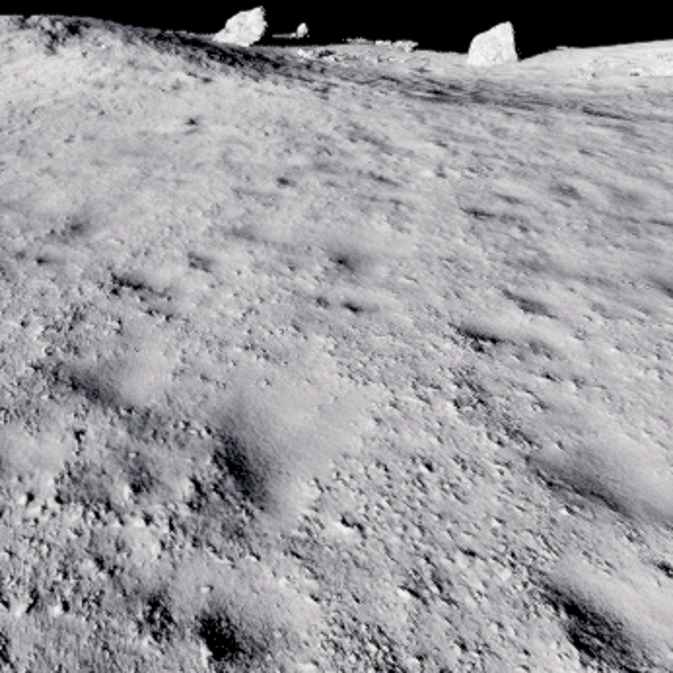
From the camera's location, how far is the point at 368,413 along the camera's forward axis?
5.45m

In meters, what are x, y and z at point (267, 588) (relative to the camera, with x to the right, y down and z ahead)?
(-0.43, 1.45, 3.89)

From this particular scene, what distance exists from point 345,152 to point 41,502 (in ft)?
37.1

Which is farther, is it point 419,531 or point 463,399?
point 463,399

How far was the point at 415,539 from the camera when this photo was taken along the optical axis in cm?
431

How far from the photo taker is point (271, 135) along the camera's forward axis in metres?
15.4

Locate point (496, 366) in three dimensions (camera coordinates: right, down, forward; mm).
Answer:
(1512, 240, 6246)

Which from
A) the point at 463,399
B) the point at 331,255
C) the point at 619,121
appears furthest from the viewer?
the point at 619,121

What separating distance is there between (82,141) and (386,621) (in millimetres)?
13632

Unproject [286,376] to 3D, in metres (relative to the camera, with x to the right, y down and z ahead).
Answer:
(-0.48, 0.33, 5.86)

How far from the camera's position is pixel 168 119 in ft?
55.2

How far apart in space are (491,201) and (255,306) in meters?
5.65

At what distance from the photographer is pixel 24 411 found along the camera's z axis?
506 centimetres

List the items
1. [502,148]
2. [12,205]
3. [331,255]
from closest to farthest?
[331,255] → [12,205] → [502,148]

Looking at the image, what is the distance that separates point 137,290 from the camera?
7236mm

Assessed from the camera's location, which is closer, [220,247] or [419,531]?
[419,531]

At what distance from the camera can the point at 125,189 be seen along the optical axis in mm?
10755

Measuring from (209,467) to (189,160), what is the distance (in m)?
9.66

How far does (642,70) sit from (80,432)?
93.4 feet

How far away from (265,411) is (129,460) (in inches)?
47.0

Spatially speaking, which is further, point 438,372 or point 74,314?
point 74,314

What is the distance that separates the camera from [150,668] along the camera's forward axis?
11.1 ft

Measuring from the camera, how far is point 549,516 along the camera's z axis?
4.58 metres
